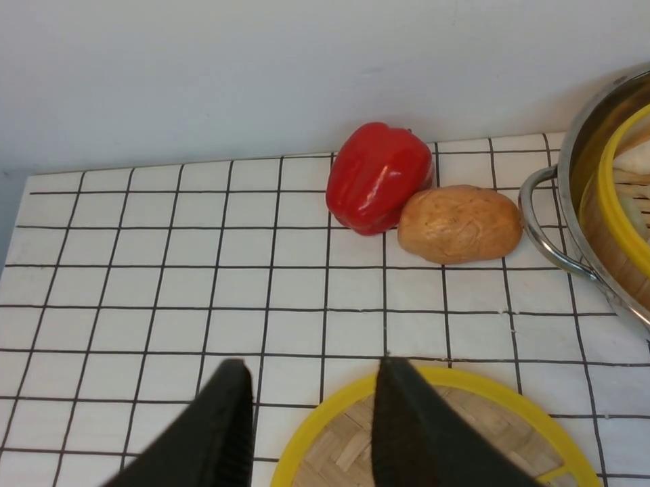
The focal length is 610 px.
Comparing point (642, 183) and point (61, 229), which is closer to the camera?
point (642, 183)

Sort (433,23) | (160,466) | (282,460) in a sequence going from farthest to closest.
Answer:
(433,23) → (282,460) → (160,466)

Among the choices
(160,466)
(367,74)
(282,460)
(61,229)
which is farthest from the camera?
(61,229)

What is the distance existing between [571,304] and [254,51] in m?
0.316

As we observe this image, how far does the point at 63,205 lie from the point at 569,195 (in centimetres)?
43.8

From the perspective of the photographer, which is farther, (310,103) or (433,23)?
(310,103)

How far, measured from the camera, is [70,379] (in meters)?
0.478

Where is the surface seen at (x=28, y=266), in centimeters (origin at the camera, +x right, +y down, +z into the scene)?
(-26.5, 2.1, 53.7)

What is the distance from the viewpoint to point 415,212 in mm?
475

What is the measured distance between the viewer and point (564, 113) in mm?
554

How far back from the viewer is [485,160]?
1.830 ft

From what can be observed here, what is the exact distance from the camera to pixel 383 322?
484 mm

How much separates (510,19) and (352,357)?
28.1cm

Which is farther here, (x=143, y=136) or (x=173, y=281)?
(x=143, y=136)

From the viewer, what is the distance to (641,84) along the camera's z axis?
1.628 ft

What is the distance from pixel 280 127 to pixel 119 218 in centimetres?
17.1

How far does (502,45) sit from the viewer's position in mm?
488

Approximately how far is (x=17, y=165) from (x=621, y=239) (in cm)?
53.3

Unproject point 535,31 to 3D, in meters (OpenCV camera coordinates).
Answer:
(0.160, -0.162, 0.478)

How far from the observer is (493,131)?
569 millimetres

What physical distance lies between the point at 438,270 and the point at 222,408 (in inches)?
16.81

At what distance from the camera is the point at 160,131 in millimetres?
557

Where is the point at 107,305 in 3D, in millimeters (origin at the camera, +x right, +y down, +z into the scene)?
(-184, 53, 511)
